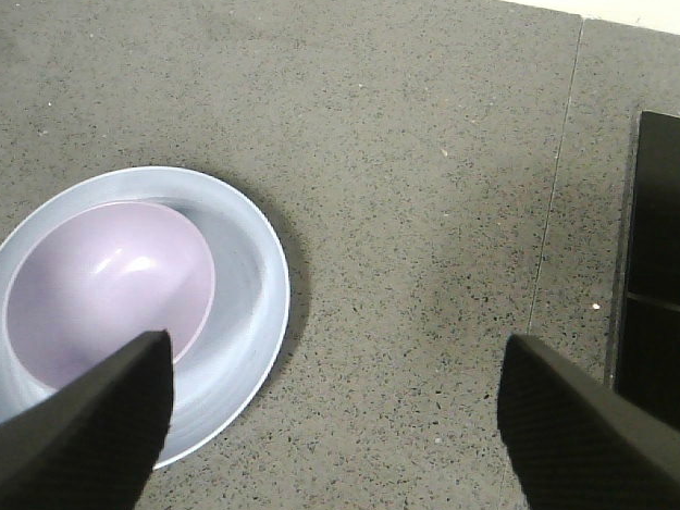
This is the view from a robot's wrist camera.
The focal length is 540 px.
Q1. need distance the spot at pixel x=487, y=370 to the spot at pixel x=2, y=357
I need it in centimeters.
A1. Approx. 33.8 centimeters

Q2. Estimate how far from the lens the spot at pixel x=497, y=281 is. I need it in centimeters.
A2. Approx. 40.9 centimeters

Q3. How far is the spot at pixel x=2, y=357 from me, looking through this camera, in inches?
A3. Approx. 14.9 inches

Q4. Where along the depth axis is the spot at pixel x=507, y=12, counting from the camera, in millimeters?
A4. Approx. 535 millimeters

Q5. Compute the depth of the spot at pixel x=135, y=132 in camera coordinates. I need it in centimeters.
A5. Approx. 48.2 centimeters

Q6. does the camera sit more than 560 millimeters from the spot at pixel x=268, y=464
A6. No

